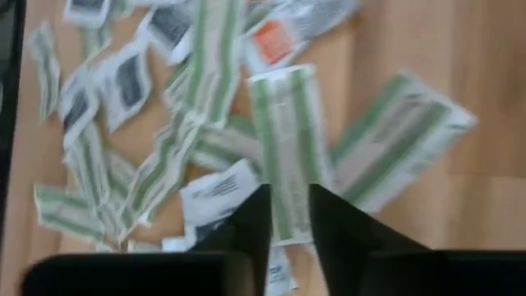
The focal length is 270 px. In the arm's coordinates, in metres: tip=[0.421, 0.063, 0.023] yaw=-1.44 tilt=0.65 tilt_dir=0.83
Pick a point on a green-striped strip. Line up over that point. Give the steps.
Green-striped strip: pixel (286, 141)
Spot straight below the gripper: (310, 191)
Error right in the picture ≈ -0.012 m
Error up in the picture ≈ 0.026 m
Picture right, in the arm's axes = (cos(yaw), sin(yaw)) = (cos(-1.44), sin(-1.44)) = (0.130, -0.991)
Picture up, in the arm's axes = (-sin(yaw), cos(yaw)) = (0.991, 0.130)
Move = error right * picture right + error up * picture up = -0.012 * (0.130, -0.991) + 0.026 * (0.991, 0.130) = (0.024, 0.015) m
Goal = tip + move = (0.421, 0.063) + (0.024, 0.015) = (0.445, 0.078) m
Distance to move = sqrt(0.024^2 + 0.015^2) = 0.028 m
Lined up before moving (within 0.02 m)? 0.028 >= 0.02, so no
